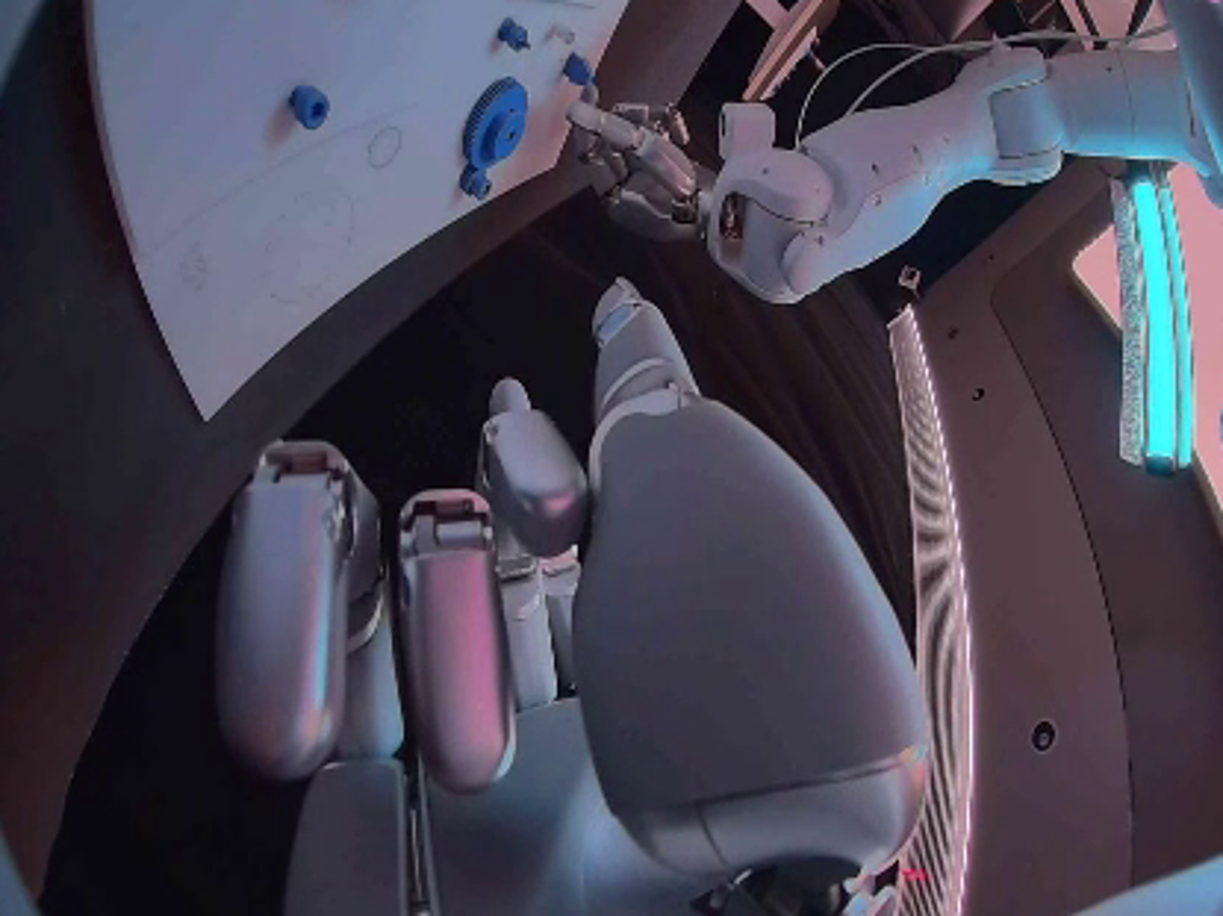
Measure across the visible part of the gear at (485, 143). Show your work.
Physical span ≈ 7.8 cm
Edges: (460, 186), (520, 85)
Span in pixels = √((520 - 460)² + (186 - 85)²) = 117 px
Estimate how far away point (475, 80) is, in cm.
20.6
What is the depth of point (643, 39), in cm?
35.3
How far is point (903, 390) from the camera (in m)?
2.087
